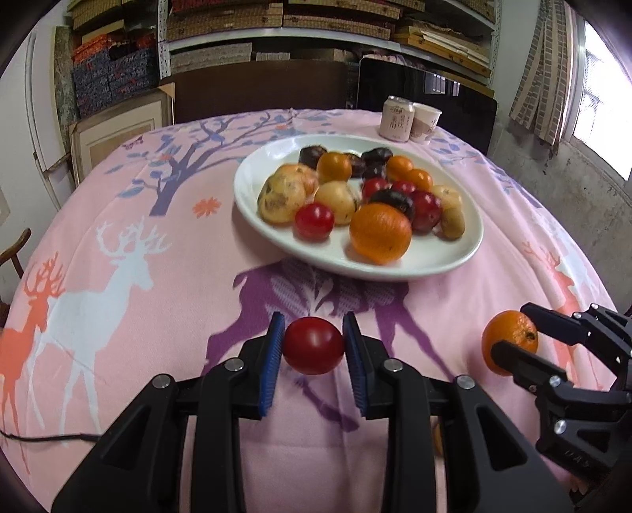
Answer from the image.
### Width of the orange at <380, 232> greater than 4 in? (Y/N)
N.

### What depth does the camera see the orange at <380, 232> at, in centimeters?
16 cm.

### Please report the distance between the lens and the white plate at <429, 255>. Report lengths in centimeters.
20 cm.

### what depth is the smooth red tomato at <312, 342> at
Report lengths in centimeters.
11 cm.

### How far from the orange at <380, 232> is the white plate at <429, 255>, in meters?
0.07 m.

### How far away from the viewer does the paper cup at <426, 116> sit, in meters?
0.40 m.

